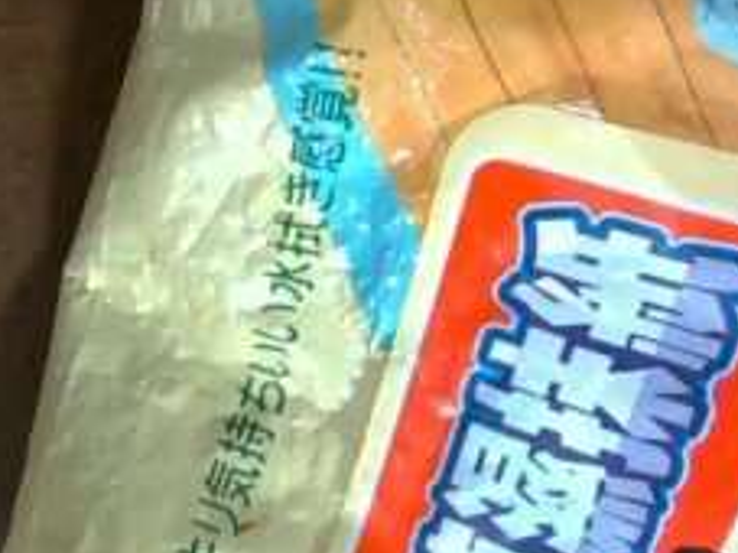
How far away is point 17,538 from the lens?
161mm

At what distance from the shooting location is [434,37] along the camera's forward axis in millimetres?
131

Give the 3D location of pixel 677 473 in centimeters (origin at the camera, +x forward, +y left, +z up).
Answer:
(14.5, -3.7, -2.5)

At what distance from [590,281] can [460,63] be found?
32mm

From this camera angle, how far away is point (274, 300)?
15.1 centimetres

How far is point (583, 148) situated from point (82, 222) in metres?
0.072

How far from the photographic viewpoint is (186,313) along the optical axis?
0.155 metres

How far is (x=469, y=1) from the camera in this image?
12.9cm

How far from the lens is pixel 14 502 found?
17.5 cm

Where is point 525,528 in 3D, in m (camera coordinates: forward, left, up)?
(0.151, -0.020, -0.034)

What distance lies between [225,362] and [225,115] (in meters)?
0.038

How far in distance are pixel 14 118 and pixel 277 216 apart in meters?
0.045

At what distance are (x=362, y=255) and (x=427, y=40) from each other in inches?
1.20

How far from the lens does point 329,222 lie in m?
0.145

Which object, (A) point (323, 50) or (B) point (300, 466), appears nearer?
(A) point (323, 50)

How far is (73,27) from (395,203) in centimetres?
5.5

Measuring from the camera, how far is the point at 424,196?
0.463 ft

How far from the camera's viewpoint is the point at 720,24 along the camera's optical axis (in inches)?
5.07

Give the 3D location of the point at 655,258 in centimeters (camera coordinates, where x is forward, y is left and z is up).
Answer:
(13.8, -3.3, 0.2)

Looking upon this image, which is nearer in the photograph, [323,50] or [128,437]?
[323,50]
